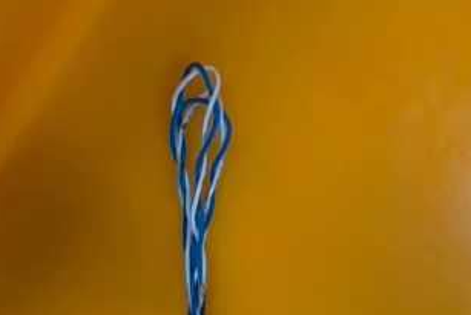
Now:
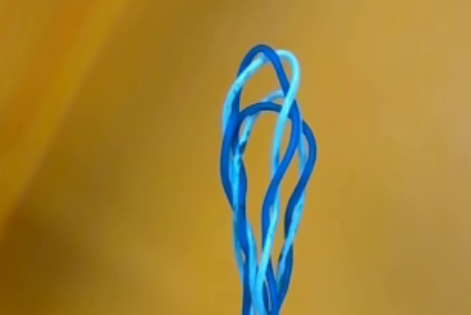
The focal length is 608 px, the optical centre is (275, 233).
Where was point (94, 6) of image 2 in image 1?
out of view
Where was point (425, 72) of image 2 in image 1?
[373, 211]
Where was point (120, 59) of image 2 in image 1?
[24, 179]
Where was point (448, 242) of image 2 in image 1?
out of view
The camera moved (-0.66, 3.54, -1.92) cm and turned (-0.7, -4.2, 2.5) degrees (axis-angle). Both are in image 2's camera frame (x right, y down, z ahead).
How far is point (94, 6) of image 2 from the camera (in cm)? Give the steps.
Same point in image 1: out of view, so can't triangulate
Depth: about 15.6 cm
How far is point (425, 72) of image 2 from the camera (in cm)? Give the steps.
Same point in image 1: (373, 211)
Lens distortion: small
Without the rotation = (373, 211) rotated by (0.7, 4.2, -2.5) degrees = (418, 198)
Parallax in y = 198 - 72 = 126 px
Pixels from centre = 198 - 233 = -35 px
Depth = (focal length * move down - pixels from centre * move ahead) / parallax = (608 * 3.54 - (-35) * (-1.92)) / 126 = (2152.32 - 67.2) / 126 = 2085.12 / 126 = 16.5 cm
